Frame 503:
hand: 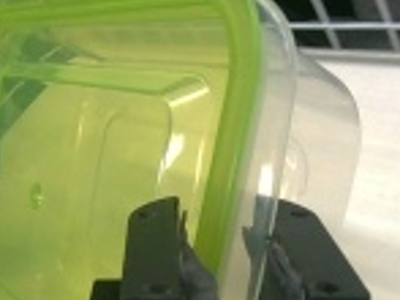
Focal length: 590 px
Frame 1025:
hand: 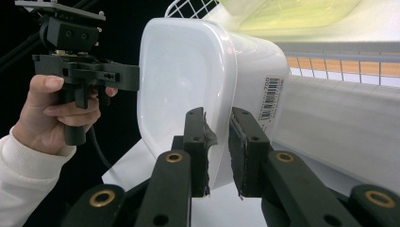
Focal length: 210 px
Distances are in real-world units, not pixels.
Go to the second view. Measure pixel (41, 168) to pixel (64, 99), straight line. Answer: around 12.3 centimetres
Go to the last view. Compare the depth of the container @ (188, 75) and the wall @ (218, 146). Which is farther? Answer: the container
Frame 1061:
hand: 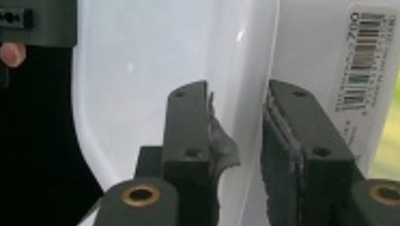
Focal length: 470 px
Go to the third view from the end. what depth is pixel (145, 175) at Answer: around 17.2 centimetres
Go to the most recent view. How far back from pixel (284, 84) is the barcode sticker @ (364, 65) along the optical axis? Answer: around 3.8 centimetres
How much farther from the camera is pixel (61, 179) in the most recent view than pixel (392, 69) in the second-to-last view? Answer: 94.4 centimetres
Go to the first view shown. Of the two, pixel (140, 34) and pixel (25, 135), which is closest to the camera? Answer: pixel (140, 34)
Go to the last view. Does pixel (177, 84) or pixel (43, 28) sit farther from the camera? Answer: pixel (43, 28)
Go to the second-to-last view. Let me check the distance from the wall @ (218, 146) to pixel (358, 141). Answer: around 26.9 centimetres
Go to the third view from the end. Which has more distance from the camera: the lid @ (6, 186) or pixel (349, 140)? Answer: the lid @ (6, 186)
